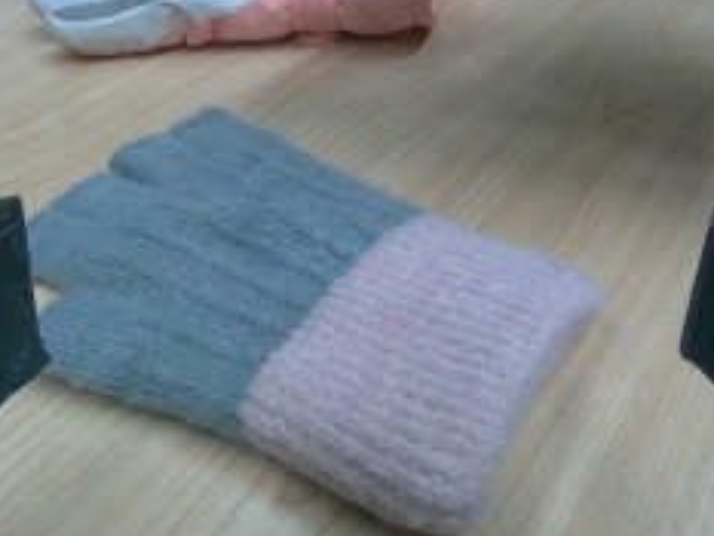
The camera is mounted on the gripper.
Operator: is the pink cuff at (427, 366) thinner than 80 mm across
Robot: Yes.
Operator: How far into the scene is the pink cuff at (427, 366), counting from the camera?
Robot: 0.139 m.
